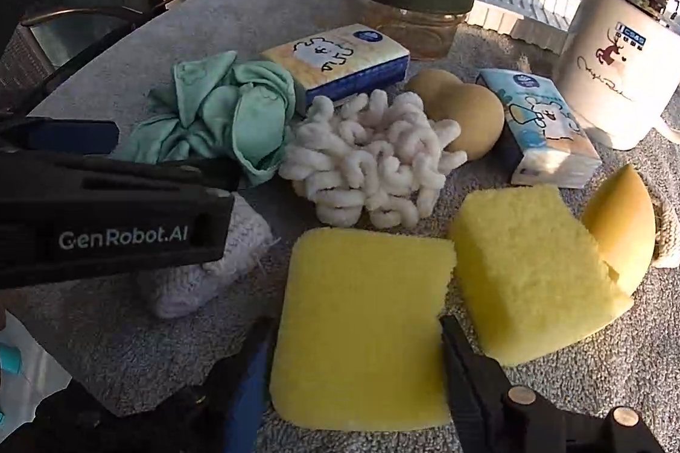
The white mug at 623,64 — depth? It's roughly 16.3 centimetres from the lens.
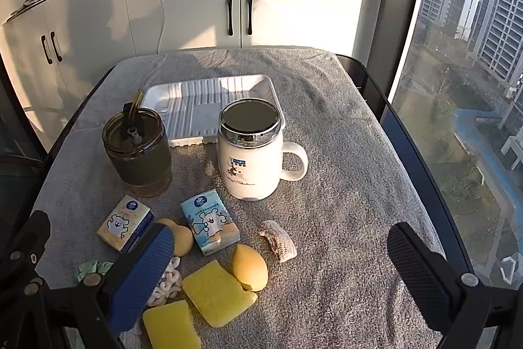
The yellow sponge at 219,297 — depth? It's roughly 24.1 centimetres from the lens.
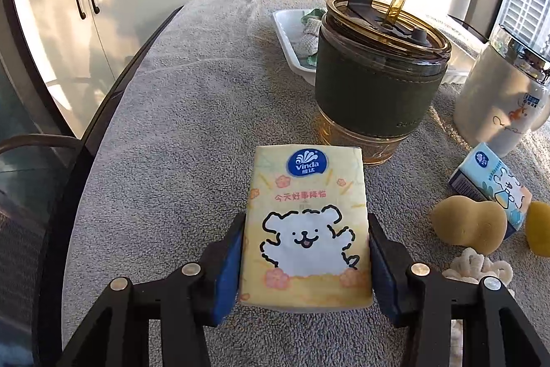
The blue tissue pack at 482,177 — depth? It's roughly 16.5 centimetres from the lens.
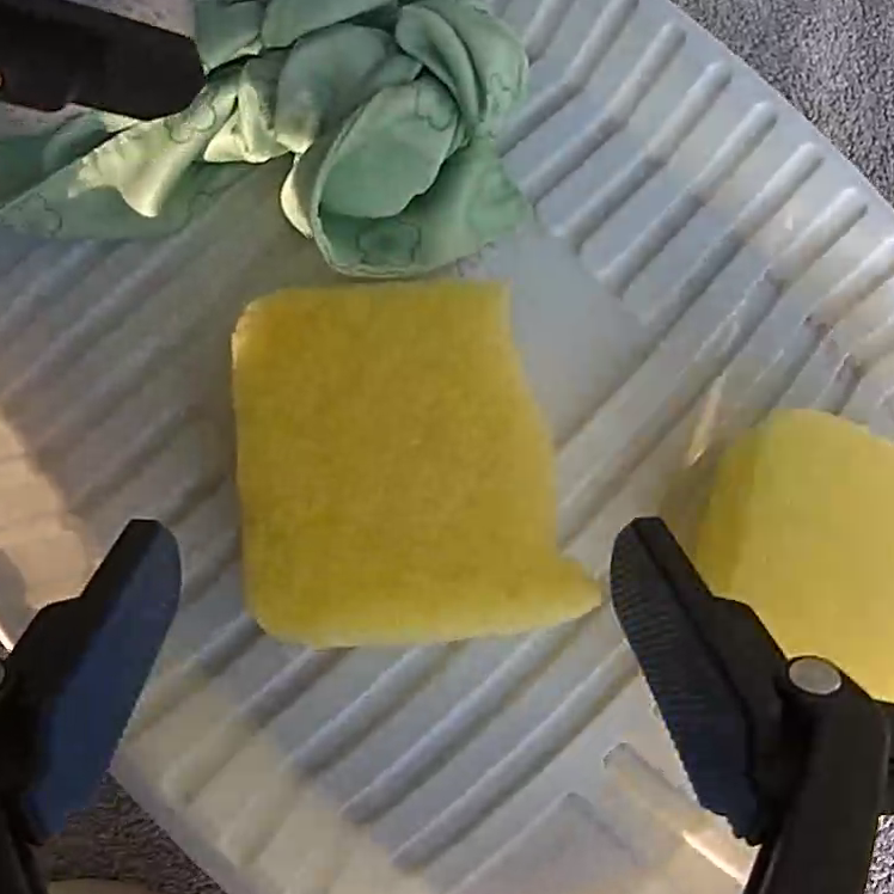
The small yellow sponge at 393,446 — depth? It's roughly 11.6 centimetres from the lens.
